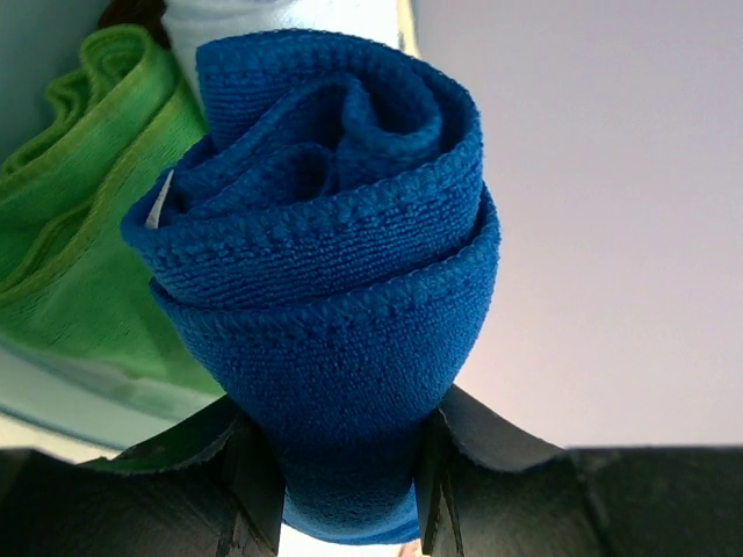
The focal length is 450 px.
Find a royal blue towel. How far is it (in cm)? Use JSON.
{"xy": [320, 250], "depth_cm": 6.4}
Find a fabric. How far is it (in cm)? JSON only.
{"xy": [76, 301], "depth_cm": 15.4}
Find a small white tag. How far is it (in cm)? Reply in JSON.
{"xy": [160, 197], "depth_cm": 7.9}
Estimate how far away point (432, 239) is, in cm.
6.9
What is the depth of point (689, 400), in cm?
46.9
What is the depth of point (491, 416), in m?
0.088
